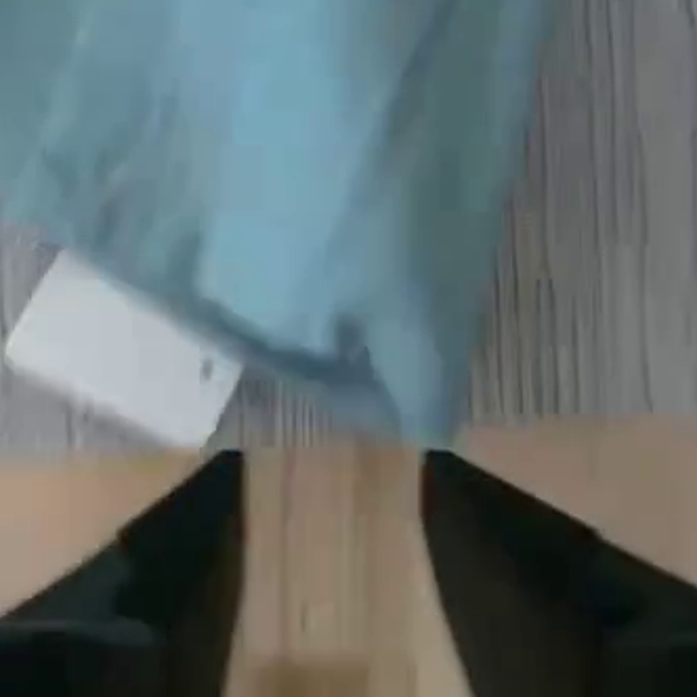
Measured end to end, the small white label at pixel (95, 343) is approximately 5.3 cm.
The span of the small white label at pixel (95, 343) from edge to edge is 2.8 cm.
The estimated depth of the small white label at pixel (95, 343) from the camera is 16.2 cm.
